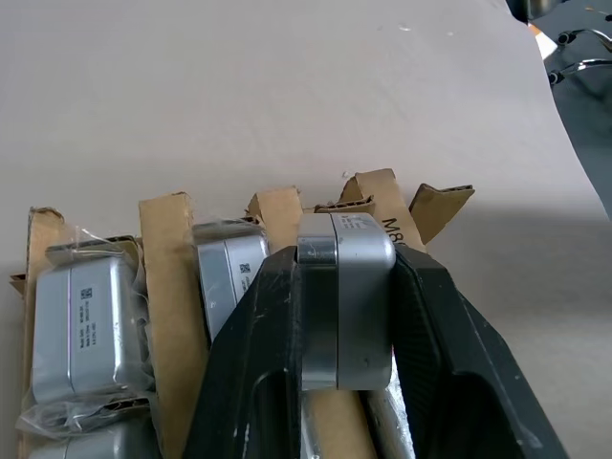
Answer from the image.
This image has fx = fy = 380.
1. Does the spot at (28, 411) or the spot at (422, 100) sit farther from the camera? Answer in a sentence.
The spot at (422, 100) is the more distant one.
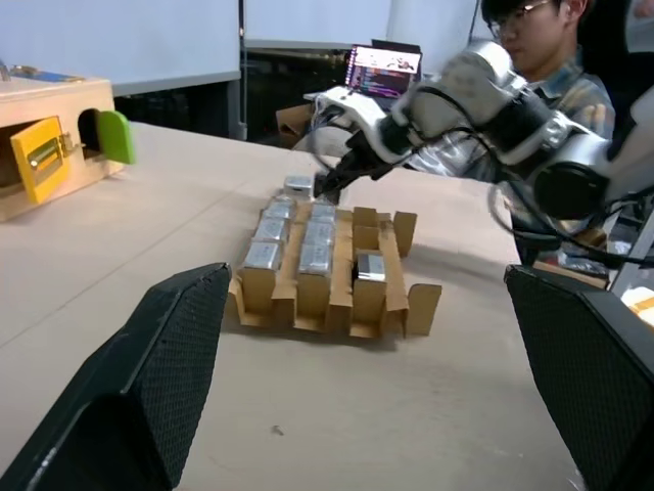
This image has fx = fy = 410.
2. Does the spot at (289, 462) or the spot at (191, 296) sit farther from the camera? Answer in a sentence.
The spot at (289, 462) is the more distant one.
